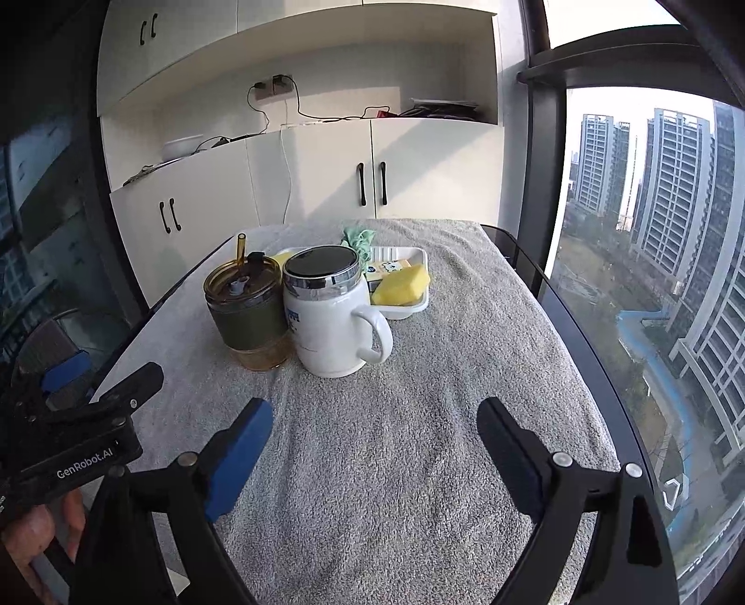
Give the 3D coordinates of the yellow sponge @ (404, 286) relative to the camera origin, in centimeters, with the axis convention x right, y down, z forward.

(4.0, -4.6, 35.9)

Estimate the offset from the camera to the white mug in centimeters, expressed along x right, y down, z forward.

(-3.7, -0.2, 25.5)

